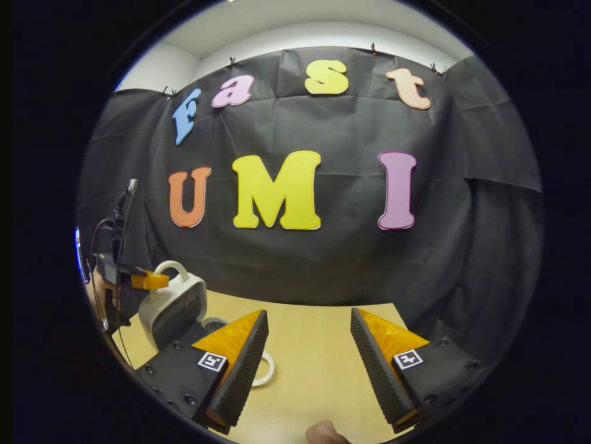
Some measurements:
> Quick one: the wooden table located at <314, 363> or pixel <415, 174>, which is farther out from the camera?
Pixel <415, 174>.
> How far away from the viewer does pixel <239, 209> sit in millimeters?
793mm.
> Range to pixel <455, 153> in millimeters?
618mm.
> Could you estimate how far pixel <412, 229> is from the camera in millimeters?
679mm.
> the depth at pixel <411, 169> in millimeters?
648mm.
